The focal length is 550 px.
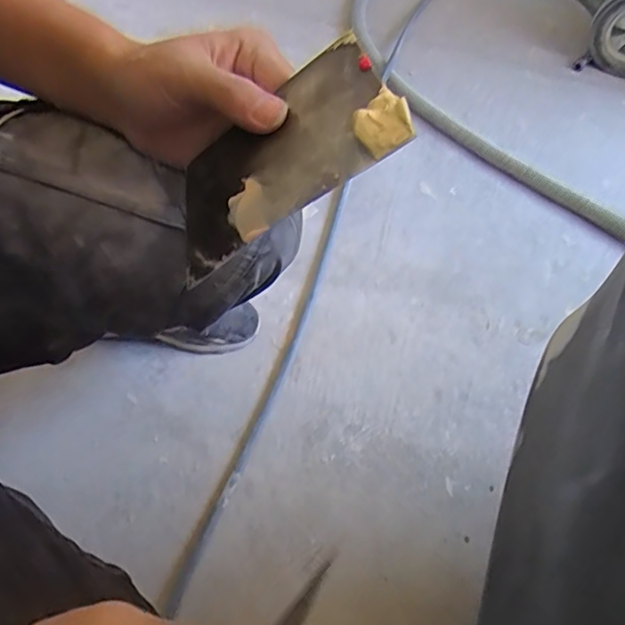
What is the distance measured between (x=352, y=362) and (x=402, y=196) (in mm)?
359

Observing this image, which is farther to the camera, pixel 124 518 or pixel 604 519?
pixel 124 518

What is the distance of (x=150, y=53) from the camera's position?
28.3cm

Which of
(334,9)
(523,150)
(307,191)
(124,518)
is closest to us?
(307,191)

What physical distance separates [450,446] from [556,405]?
44.5cm

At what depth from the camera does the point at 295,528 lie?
66.9 centimetres

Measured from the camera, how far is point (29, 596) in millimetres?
362

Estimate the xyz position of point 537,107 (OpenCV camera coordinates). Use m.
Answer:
(0.481, -0.439, 1.177)

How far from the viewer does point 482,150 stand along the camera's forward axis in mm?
1049

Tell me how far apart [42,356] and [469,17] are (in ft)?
4.58

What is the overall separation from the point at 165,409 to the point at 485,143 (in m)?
0.76

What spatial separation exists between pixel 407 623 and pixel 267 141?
57.4cm

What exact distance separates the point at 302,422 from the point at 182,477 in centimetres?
16.8

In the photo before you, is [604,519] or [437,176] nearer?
[604,519]

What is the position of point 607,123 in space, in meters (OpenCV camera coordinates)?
(0.622, -0.399, 1.161)

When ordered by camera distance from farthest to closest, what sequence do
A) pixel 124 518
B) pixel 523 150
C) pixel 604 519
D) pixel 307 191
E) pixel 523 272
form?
pixel 523 150
pixel 523 272
pixel 124 518
pixel 307 191
pixel 604 519

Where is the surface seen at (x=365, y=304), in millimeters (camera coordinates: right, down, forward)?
(82, -12, 851)

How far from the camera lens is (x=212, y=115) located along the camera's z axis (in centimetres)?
27.8

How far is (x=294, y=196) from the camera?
0.25 meters

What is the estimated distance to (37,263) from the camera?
0.36m

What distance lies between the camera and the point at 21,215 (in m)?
0.35

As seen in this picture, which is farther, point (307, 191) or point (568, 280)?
point (568, 280)

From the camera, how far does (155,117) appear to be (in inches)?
11.92
